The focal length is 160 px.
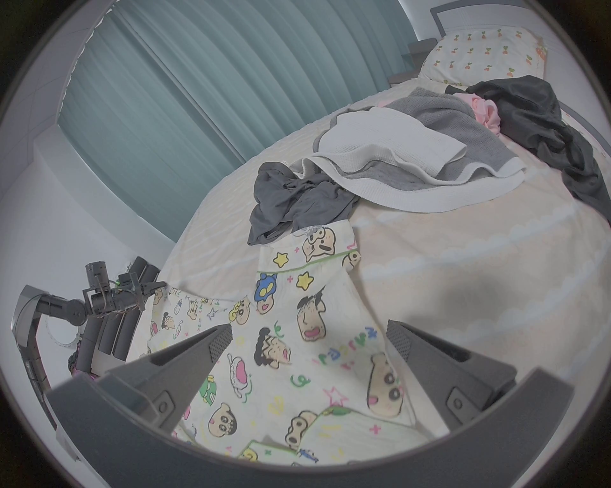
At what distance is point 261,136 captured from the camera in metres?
1.13

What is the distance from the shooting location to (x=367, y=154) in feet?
0.67

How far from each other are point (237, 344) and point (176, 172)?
5.762 ft

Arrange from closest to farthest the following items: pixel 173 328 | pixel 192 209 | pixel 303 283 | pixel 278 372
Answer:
1. pixel 278 372
2. pixel 303 283
3. pixel 173 328
4. pixel 192 209

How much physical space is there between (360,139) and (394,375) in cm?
28.1

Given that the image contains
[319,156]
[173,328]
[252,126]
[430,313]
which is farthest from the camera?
[252,126]

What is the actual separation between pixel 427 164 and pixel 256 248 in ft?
1.03

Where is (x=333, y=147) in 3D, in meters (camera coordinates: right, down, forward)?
(0.045, -0.158, 0.242)

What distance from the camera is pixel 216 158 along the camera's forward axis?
1.22 metres

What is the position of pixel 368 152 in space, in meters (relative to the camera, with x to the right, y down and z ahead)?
(0.088, -0.127, 0.201)

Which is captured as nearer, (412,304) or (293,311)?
(412,304)

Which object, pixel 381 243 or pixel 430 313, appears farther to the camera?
pixel 381 243

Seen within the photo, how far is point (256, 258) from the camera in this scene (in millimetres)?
300

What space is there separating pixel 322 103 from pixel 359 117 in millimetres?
1089

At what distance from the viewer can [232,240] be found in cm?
40.3

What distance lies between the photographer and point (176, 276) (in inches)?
19.73

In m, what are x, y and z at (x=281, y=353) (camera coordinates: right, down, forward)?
(-0.026, 0.122, 0.164)

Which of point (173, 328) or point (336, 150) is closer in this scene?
point (336, 150)

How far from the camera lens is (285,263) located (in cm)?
22.7

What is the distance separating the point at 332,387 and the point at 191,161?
1.74 metres

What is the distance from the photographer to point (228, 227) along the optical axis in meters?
0.47

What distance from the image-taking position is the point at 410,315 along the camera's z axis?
125mm

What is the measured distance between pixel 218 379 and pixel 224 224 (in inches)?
17.70
